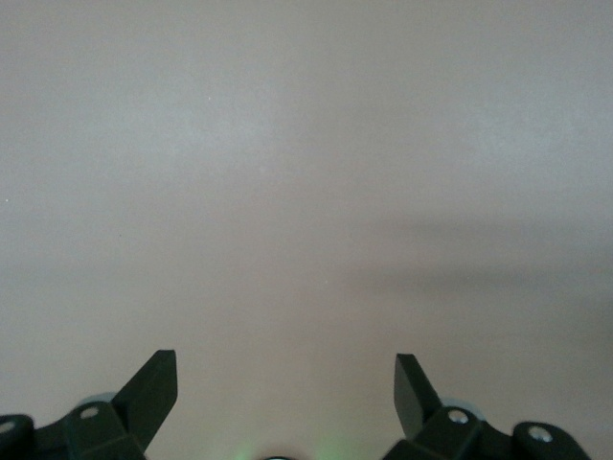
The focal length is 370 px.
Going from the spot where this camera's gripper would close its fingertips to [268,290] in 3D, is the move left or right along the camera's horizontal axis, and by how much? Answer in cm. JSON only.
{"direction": "left", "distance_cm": 5.8}

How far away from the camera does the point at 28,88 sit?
58.8cm

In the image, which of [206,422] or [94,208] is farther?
[206,422]

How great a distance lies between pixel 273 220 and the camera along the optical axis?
608mm

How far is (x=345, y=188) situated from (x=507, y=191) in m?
0.258

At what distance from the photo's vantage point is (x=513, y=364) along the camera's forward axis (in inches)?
24.81

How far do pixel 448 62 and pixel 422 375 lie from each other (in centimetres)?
55.9

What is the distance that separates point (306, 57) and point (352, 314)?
420 millimetres

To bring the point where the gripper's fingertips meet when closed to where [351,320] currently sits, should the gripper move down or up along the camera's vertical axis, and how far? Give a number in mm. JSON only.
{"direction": "down", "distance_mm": 84}

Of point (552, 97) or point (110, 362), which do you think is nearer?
point (552, 97)

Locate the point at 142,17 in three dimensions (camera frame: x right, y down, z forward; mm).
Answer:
(-258, -333, 566)

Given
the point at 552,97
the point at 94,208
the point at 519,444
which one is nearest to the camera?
the point at 519,444

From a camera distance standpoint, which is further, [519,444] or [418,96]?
[418,96]

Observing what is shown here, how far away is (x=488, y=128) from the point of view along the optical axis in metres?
0.575

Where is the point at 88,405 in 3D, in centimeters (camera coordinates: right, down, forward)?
(-7.2, 5.6, 12.0)

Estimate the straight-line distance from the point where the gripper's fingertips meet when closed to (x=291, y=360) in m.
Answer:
0.505

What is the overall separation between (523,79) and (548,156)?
0.126 m

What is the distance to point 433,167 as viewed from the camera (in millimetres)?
586

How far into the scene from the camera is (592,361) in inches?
24.52

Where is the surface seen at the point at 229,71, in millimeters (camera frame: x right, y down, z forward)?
(-125, -253, 575)

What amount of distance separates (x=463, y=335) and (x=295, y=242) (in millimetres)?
325

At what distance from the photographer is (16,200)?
0.616 meters

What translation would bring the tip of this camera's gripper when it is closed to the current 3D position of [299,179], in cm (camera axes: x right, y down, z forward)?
(-0.6, -14.9, 43.2)

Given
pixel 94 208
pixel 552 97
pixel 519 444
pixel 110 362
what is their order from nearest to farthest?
pixel 519 444 → pixel 552 97 → pixel 94 208 → pixel 110 362

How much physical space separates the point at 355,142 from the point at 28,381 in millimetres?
717

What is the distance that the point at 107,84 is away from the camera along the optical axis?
58.3 centimetres

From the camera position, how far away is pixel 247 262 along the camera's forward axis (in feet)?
2.033
